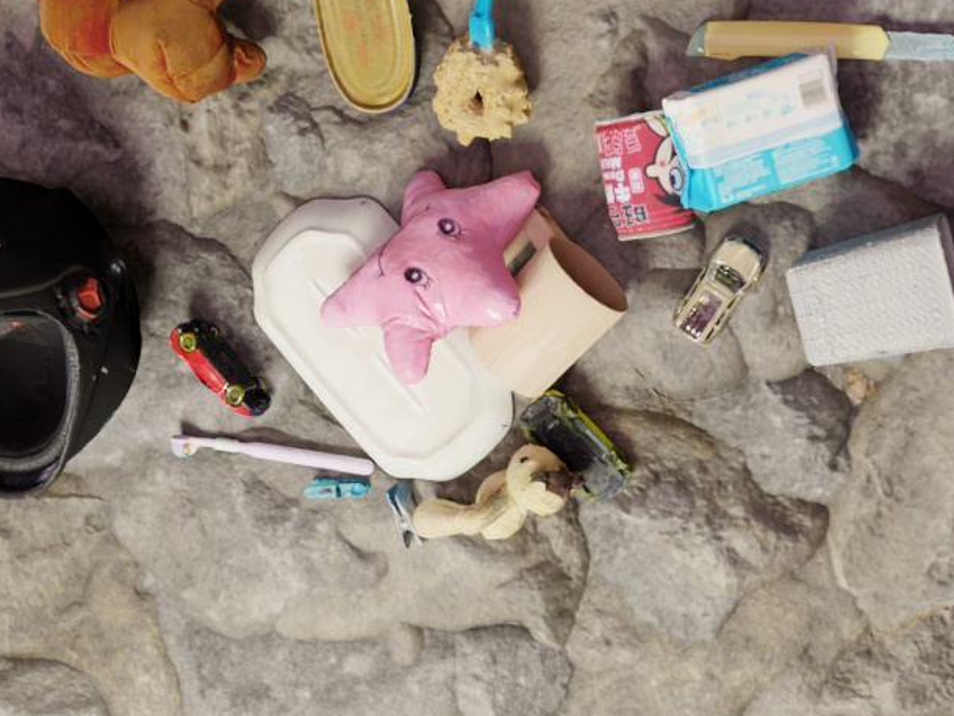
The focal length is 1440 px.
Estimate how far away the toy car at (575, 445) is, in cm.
117.0
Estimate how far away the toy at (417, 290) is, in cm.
112.1
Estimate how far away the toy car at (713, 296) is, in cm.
111.5
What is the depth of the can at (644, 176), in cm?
109.9
